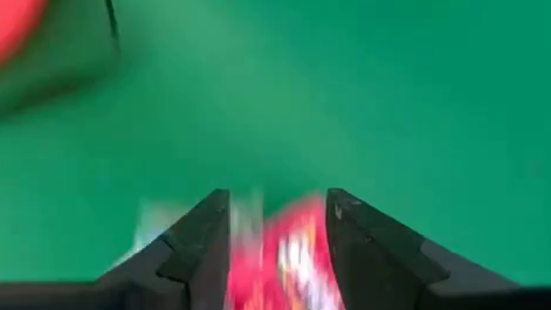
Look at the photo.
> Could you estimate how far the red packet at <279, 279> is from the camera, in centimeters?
19.1
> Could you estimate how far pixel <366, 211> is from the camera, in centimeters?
9.2
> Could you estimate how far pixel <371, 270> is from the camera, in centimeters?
8.1
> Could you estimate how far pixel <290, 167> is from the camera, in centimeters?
20.7
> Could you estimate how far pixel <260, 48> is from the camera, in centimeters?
21.9
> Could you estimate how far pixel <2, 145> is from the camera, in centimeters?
21.9
